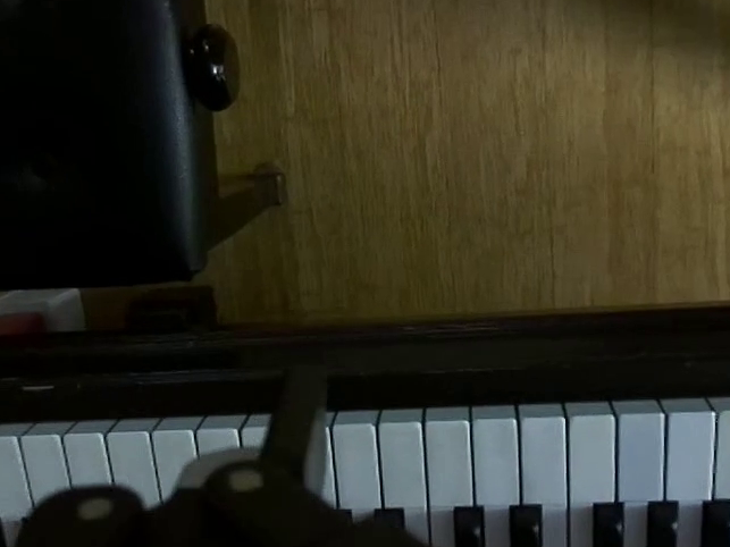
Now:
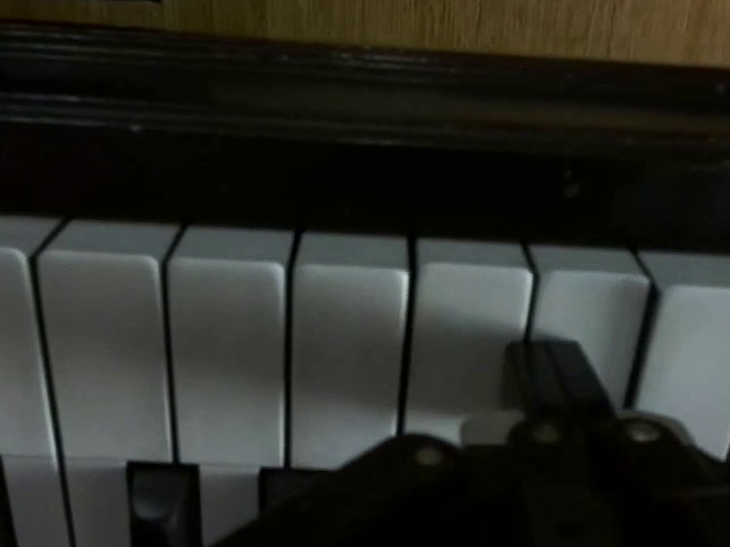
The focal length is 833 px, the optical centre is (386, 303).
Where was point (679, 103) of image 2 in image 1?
[369, 345]
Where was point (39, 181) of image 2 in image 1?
[107, 406]
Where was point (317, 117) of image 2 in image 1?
[207, 372]
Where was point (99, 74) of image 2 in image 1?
[133, 358]
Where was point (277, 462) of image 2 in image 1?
hidden
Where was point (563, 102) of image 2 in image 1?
[318, 350]
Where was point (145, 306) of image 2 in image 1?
[145, 450]
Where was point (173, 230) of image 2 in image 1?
[156, 421]
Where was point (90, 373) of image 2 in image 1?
[127, 479]
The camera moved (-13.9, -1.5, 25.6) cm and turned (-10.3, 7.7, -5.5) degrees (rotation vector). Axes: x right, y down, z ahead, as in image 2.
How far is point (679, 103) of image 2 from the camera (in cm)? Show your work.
In image 1: (369, 345)
Lens distortion: small
With the camera's turn undone = (369, 345) rotated by (10.3, -7.7, 5.5) degrees = (259, 187)
Shift in x = 259 − 679 = -420 px
Pixels from centre = 259 − 386 = -127 px
Depth = (focal length × move right − pixels from centre × move ahead) ÷ shift = (833 × (-13.9) − (-127) × 25.6) ÷ (-420) = (-11578.7 − (-3251.2)) ÷ (-420) = -8327.5 ÷ (-420) = 19.8 cm
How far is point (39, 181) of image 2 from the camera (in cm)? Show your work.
In image 1: (107, 406)
Lens distortion: small
With the camera's turn undone = (107, 406) rotated by (10.3, -7.7, 5.5) degrees = (-25, 223)
Shift in x = -25 − 39 = -64 px
Pixels from centre = -25 − 386 = -411 px
Depth = (focal length × move right − pixels from centre × move ahead) ÷ shift = (833 × (-13.9) − (-411) × 25.6) ÷ (-64) = (-11578.7 − (-10521.6)) ÷ (-64) = -1057.1 ÷ (-64) = 16.5 cm
